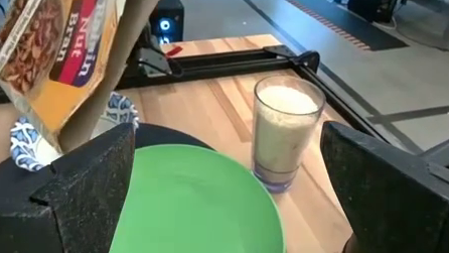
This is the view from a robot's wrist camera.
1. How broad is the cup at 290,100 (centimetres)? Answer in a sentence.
The cup at 290,100 measures 7.0 cm across.
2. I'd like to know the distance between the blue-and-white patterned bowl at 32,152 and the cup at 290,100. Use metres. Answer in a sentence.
Measured in 3D, the distance from the blue-and-white patterned bowl at 32,152 to the cup at 290,100 is 0.367 m.
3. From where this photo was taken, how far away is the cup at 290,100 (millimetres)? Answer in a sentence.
In this image, the depth of the cup at 290,100 is roughly 407 mm.
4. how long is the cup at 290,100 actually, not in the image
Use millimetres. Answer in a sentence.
Tip to tip, the cup at 290,100 measures about 153 mm.
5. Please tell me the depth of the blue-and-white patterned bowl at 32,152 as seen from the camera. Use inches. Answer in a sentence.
The estimated depth of the blue-and-white patterned bowl at 32,152 from the camera is 18.4 in.
